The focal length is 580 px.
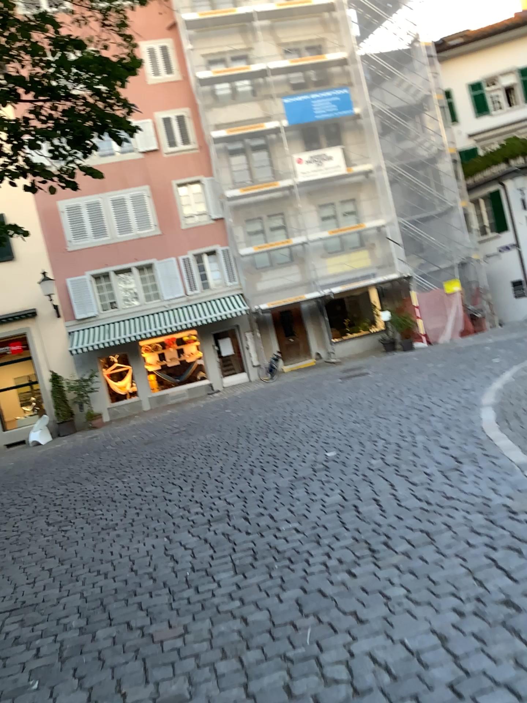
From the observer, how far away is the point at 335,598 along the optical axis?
3031mm

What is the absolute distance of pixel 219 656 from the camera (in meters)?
2.71

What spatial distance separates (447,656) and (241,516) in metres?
2.69

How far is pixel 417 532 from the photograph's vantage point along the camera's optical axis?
367 cm

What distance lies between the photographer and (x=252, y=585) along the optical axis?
3439 millimetres

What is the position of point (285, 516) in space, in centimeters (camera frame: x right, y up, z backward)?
(18, -135, -459)

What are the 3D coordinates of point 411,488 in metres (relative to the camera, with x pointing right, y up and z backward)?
(1.18, -1.14, -4.59)

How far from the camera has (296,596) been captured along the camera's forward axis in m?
3.16

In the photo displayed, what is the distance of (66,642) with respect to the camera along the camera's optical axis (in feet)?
10.3

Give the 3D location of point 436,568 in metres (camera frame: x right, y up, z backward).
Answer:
(0.93, -1.20, -3.12)

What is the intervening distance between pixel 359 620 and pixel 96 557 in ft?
8.21

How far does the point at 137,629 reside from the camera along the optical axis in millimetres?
3158

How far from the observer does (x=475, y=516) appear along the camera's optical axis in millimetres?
3758

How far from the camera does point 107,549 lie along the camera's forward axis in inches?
184
